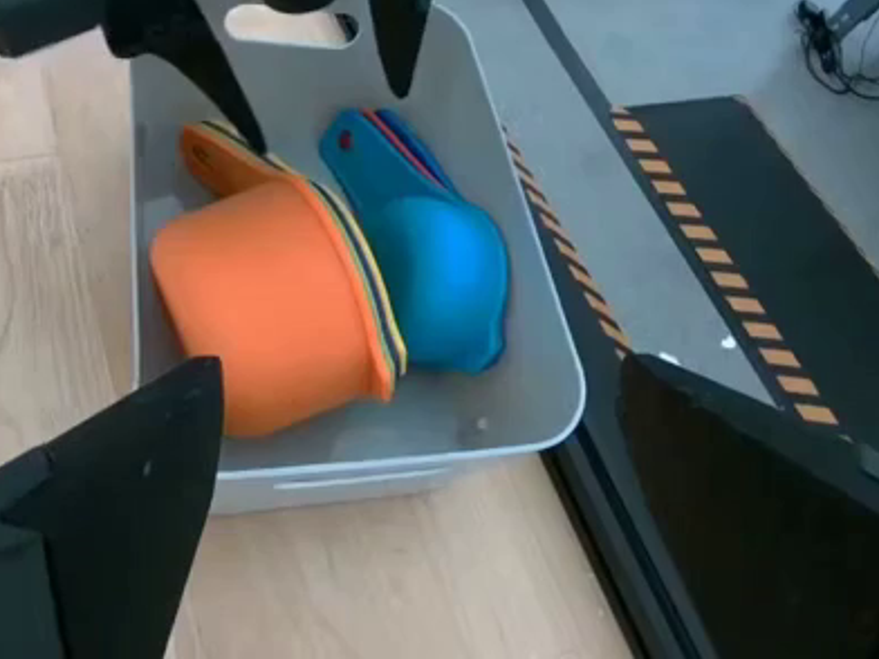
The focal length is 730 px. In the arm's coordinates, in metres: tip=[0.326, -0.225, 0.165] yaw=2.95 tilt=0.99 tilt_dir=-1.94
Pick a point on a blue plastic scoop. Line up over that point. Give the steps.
Blue plastic scoop: at (440, 279)
Going straight down, the gripper lands at: (243, 592)
Gap right in the image ~ 0.053 m
Gap up in the image ~ 0.096 m
Image right, in the arm's axes = (cos(yaw), sin(yaw)) = (cos(2.95), sin(2.95)) = (-0.982, 0.190)
Image up, in the arm's axes = (-sin(yaw), cos(yaw)) = (-0.190, -0.982)
Move = gap right * image right + gap up * image up = 0.053 * (-0.982, 0.190) + 0.096 * (-0.190, -0.982) = (-0.070, -0.084) m
Target = tip + move = (0.326, -0.225) + (-0.070, -0.084) = (0.256, -0.309) m
Distance to move = sqrt((-0.070)**2 + (-0.084)**2) = 0.109 m
Lined up already (within 0.02 m)? 0.109 >= 0.02, so no
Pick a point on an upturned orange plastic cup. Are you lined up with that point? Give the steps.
Upturned orange plastic cup: at (267, 321)
Going straight down, the gripper lands at: (243, 592)
Gap right in the image ~ -0.008 m (as if seen from straight overhead; perspective puts the point's pixel right of the landing spot)
Gap up in the image ~ 0.068 m
Image right, in the arm's axes = (cos(yaw), sin(yaw)) = (cos(2.95), sin(2.95)) = (-0.982, 0.190)
Image up, in the arm's axes = (-sin(yaw), cos(yaw)) = (-0.190, -0.982)
Move = gap right * image right + gap up * image up = -0.008 * (-0.982, 0.190) + 0.068 * (-0.190, -0.982) = (-0.005, -0.068) m
Target = tip + move = (0.326, -0.225) + (-0.005, -0.068) = (0.321, -0.293) m
Distance to move = sqrt((-0.005)**2 + (-0.068)**2) = 0.068 m
Lined up (within 0.02 m)? 0.068 >= 0.02, so no
